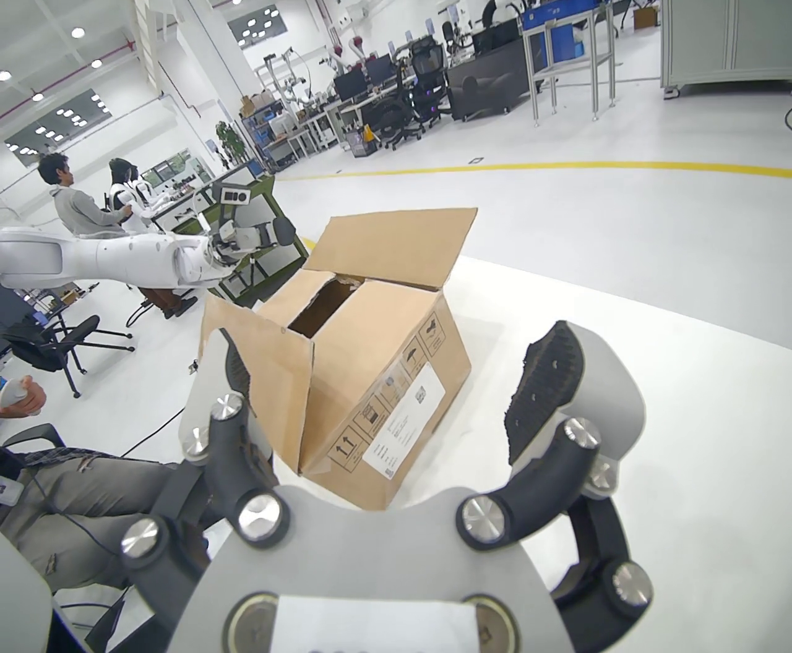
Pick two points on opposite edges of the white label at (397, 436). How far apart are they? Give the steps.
True span: about 12.5 cm
Edge pixels: (375, 469), (437, 377)
Span in pixels = sqrt((437 - 375)^2 + (469 - 377)^2) = 111 px
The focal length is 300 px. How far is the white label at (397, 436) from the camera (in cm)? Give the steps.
Distance from the camera = focal length * true span / span in pixels = 300 * 12.5 / 111 = 33.8 cm
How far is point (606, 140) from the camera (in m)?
2.116
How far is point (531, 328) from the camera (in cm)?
44.1
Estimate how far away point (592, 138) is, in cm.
222.6
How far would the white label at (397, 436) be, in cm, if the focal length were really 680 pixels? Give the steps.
Distance from the camera = focal length * true span / span in pixels = 680 * 12.5 / 111 = 76.6 cm
